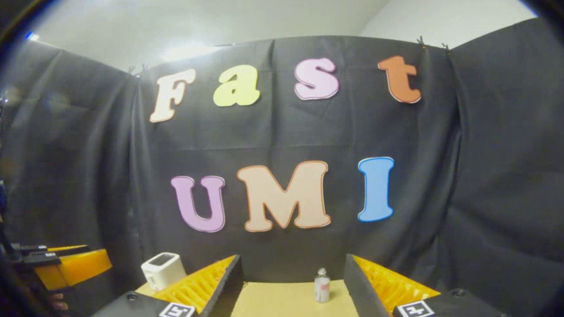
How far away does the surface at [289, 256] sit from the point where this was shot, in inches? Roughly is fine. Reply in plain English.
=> Somewhere near 33 inches.
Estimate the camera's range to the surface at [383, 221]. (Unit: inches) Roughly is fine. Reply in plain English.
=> The depth is 31 inches.
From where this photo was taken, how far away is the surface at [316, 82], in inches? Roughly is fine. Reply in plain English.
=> The camera is 34 inches from the surface at [316, 82].
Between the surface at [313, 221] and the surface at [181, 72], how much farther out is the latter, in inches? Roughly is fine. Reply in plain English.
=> It's 6 inches farther away.
